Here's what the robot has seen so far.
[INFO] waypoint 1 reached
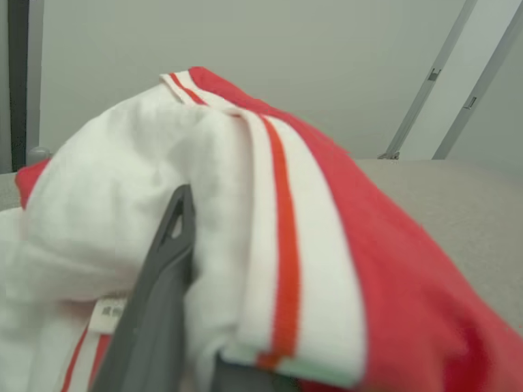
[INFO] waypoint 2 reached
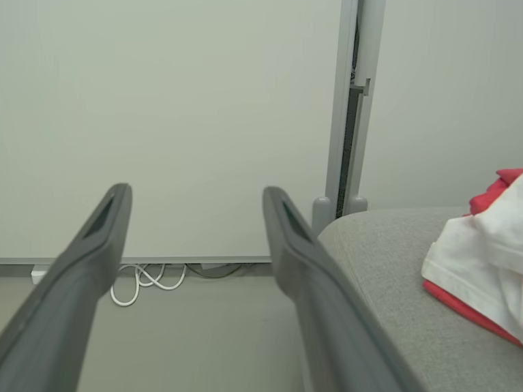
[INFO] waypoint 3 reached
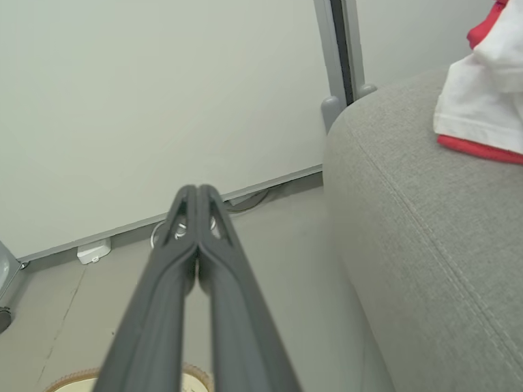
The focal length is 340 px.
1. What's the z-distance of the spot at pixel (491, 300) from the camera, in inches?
9.3
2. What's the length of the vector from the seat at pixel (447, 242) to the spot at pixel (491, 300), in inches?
2.0
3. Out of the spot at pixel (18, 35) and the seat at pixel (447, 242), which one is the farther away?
spot at pixel (18, 35)
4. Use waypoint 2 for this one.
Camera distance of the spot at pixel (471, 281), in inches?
13.1
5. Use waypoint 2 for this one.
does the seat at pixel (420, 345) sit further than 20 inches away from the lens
no
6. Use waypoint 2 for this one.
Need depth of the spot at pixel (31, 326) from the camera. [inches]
2.2
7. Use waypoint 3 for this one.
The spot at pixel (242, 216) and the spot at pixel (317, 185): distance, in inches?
8.5
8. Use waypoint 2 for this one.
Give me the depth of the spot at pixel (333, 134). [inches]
29.6
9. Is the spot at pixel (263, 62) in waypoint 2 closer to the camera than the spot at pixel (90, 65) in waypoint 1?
no
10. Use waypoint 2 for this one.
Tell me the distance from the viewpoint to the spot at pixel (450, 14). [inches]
26.2
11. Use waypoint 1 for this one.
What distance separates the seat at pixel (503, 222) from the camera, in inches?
18.7
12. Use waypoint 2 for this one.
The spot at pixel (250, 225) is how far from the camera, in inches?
32.8
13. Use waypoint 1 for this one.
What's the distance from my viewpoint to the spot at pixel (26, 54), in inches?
16.1
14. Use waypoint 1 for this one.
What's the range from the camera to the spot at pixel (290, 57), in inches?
28.4
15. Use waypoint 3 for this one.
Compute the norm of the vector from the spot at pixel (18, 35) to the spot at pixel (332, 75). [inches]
25.6
